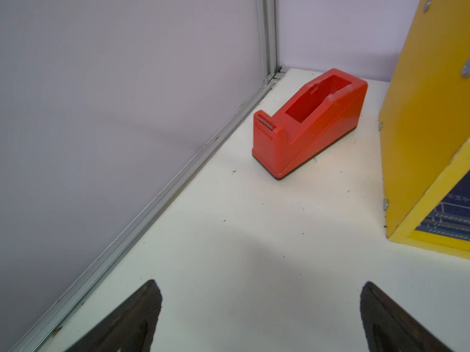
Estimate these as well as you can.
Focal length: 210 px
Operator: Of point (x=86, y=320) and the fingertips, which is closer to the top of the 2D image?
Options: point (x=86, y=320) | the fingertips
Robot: the fingertips
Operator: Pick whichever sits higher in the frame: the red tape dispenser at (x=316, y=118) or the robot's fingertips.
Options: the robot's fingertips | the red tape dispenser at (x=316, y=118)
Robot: the red tape dispenser at (x=316, y=118)
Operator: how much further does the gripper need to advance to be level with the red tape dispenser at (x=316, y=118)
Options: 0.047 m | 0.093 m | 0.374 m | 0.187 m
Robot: 0.187 m
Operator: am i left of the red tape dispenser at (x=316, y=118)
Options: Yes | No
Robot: Yes
